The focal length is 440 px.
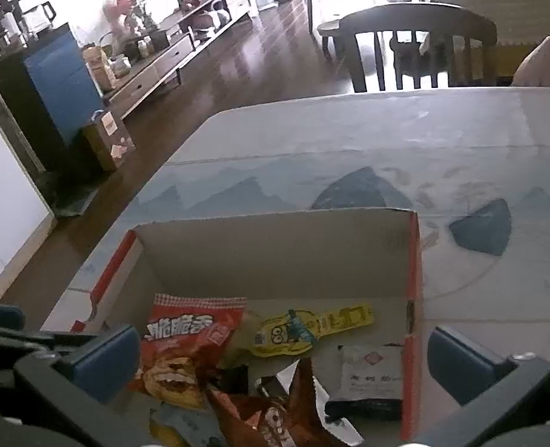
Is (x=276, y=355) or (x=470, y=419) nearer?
(x=470, y=419)

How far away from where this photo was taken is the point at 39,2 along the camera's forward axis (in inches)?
89.10

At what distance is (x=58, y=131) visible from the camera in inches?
84.76

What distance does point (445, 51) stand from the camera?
1842mm

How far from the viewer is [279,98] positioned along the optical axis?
2700 mm

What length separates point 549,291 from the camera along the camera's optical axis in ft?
1.179

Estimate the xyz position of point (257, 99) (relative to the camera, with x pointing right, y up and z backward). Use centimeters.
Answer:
(-11.2, 79.0, -276.5)

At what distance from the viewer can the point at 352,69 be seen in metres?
1.217

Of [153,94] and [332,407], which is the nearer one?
[332,407]

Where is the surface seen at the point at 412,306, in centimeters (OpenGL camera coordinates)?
(9.0, -5.5, -28.0)

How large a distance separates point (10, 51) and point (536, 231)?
247.6 centimetres

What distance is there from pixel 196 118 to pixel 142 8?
116.6 centimetres

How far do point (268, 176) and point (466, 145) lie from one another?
28.2 centimetres

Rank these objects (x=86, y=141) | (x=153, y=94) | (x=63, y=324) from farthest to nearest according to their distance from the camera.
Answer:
(x=153, y=94), (x=86, y=141), (x=63, y=324)

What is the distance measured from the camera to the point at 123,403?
385 mm

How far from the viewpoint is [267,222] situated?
0.383m

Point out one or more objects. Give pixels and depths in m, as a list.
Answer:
- white milk-biscuit pack (369, 378): 0.329 m
- brown Oreo pack (268, 416): 0.279 m
- red chip bag (184, 348): 0.335 m
- open cardboard box (277, 249): 0.395 m
- yellow packet (313, 327): 0.402 m

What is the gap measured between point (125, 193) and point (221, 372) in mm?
2056
